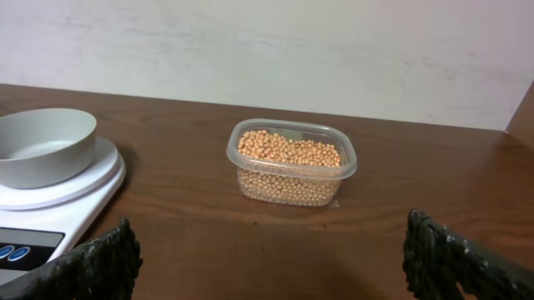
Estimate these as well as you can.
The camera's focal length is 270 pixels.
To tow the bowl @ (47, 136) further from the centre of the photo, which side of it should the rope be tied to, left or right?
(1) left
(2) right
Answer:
1
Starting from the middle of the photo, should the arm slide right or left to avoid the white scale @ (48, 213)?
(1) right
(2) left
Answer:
1
